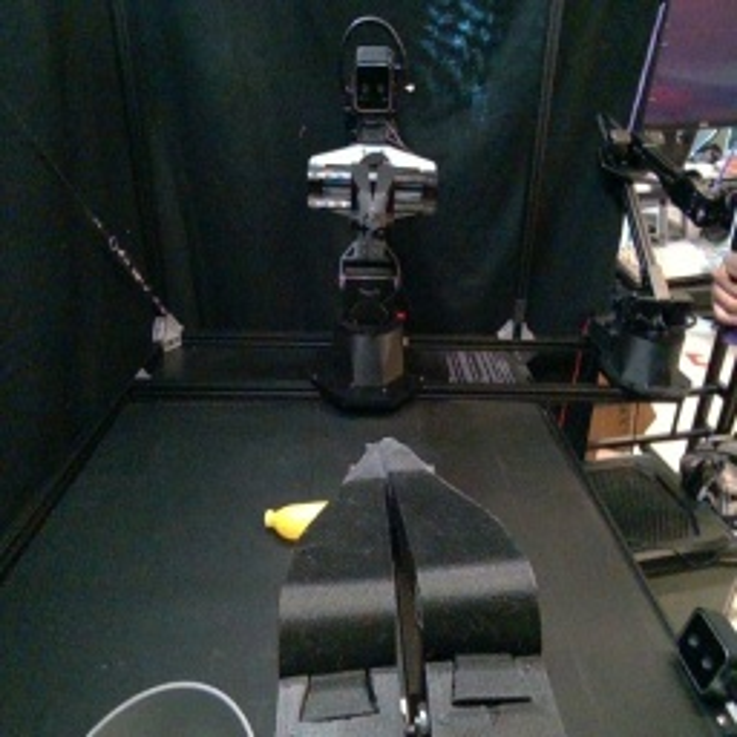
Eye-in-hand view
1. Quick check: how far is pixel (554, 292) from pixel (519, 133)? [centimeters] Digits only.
28.2
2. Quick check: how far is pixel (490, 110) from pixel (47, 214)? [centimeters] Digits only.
82.1
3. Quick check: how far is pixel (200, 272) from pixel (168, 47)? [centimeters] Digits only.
34.5
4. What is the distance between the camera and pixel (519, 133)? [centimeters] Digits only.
95.3
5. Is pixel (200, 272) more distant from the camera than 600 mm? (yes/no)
yes
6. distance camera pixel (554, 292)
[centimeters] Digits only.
104.9
